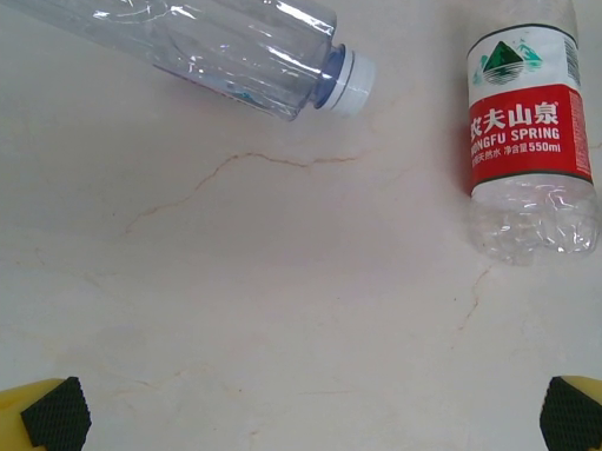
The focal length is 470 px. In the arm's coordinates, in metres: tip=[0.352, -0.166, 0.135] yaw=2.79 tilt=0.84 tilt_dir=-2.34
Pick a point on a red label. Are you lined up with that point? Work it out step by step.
Red label: at (527, 124)
Spot straight below the gripper: (199, 387)
Offset right in the picture ≈ 0.155 m
Offset up in the picture ≈ 0.129 m
Picture right, in the arm's axes = (cos(yaw), sin(yaw)) = (cos(2.79), sin(2.79)) = (-0.939, 0.344)
Picture up, in the arm's axes = (-sin(yaw), cos(yaw)) = (-0.344, -0.939)
Move = offset right × picture right + offset up × picture up = 0.155 × (-0.939, 0.344) + 0.129 × (-0.344, -0.939) = (-0.190, -0.068) m
Goal = tip + move = (0.352, -0.166) + (-0.190, -0.068) = (0.162, -0.234) m
Distance to move = √((-0.190)² + (-0.068)²) = 0.202 m
Lined up (within 0.02 m)? 0.202 ≥ 0.02, so no
